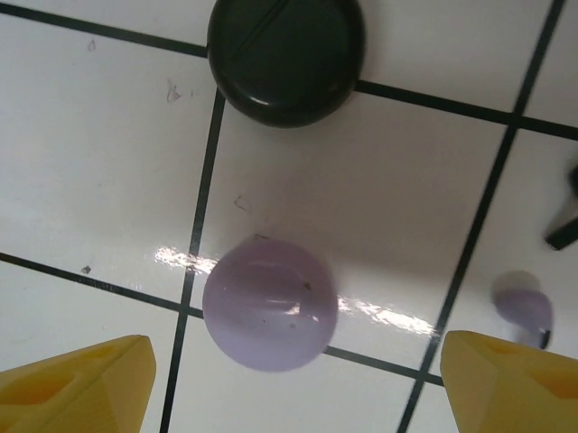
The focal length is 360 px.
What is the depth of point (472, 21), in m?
0.11
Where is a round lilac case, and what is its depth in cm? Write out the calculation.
Location: (269, 297)
Opposite edges: (205, 289), (335, 321)
Span in the image = sqrt((335 - 205)**2 + (321 - 289)**2) = 134 px
Physical span ~ 4.9 cm
Distance = focal length * physical span / span in the image = 360 * 4.9 / 134 = 13.2 cm
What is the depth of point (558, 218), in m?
0.12
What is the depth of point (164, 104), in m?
0.13
